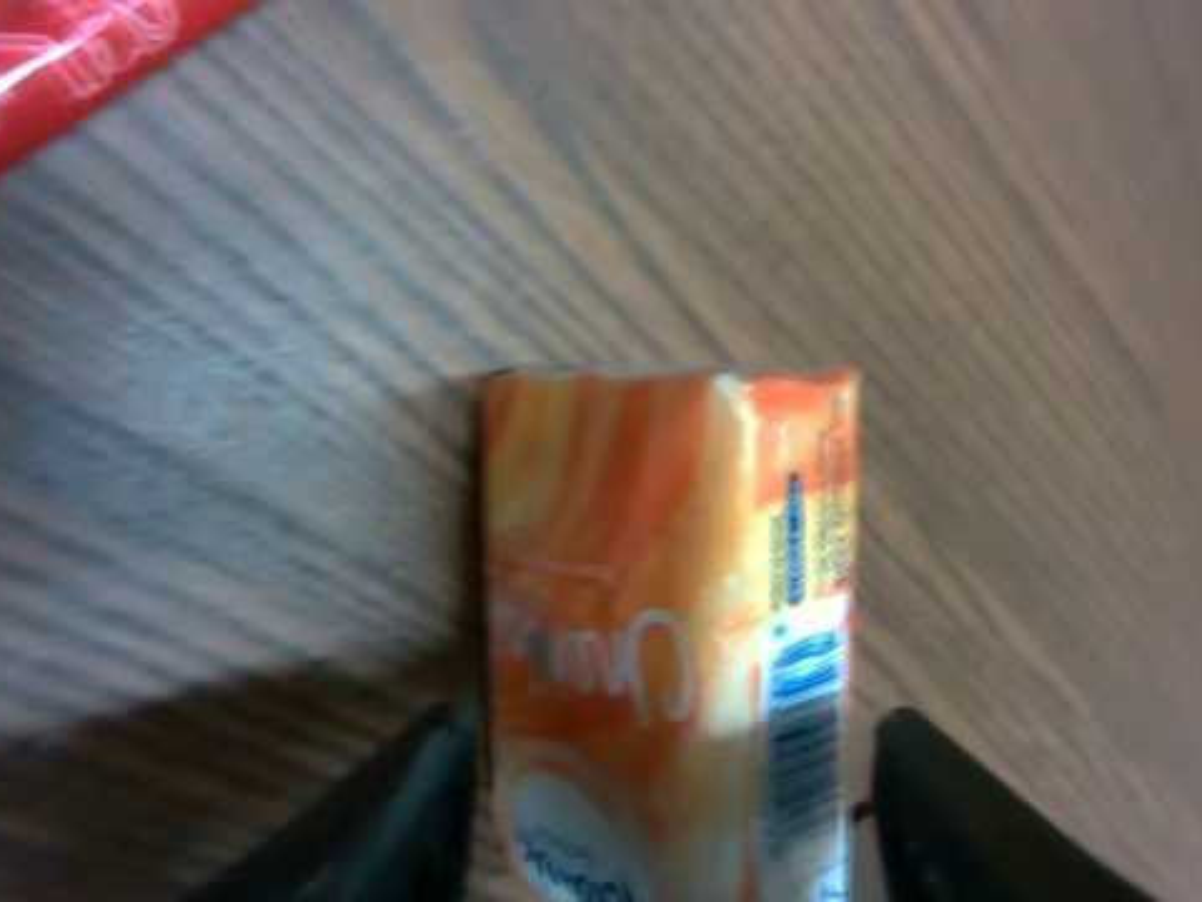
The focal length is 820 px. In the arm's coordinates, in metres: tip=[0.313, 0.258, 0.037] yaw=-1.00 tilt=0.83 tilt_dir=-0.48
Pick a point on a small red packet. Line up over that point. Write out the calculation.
Small red packet: pixel (6, 66)
Going straight down, the gripper lands at: (680, 746)
Offset right in the image ≈ -0.058 m
Offset up in the image ≈ 0.071 m
Image right, in the arm's axes = (cos(yaw), sin(yaw)) = (cos(-1.00), sin(-1.00)) = (0.540, -0.841)
Image up, in the arm's axes = (-sin(yaw), cos(yaw)) = (0.841, 0.540)
Move = offset right · image right + offset up · image up = -0.058 · (0.540, -0.841) + 0.071 · (0.841, 0.540) = (0.028, 0.087) m
New position = tip + move = (0.313, 0.258) + (0.028, 0.087) = (0.341, 0.345) m
Distance to move = √(0.028² + 0.087²) = 0.091 m
Lined up already (within 0.02 m)? 0.091 ≥ 0.02, so no
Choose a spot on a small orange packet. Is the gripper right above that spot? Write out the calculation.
Small orange packet: pixel (669, 479)
Going straight down, the gripper lands at: (680, 746)
Offset right in the image ≈ -0.006 m
Offset up in the image ≈ 0.032 m
Image right, in the arm's axes = (cos(yaw), sin(yaw)) = (cos(-1.00), sin(-1.00)) = (0.540, -0.841)
Image up, in the arm's axes = (-sin(yaw), cos(yaw)) = (0.841, 0.540)
Move = offset right · image right + offset up · image up = -0.006 · (0.540, -0.841) + 0.032 · (0.841, 0.540) = (0.024, 0.022) m
New position = tip + move = (0.313, 0.258) + (0.024, 0.022) = (0.337, 0.280) m
Distance to move = √(0.024² + 0.022²) = 0.033 m
Lined up (within 0.02 m)? 0.033 ≥ 0.02, so no
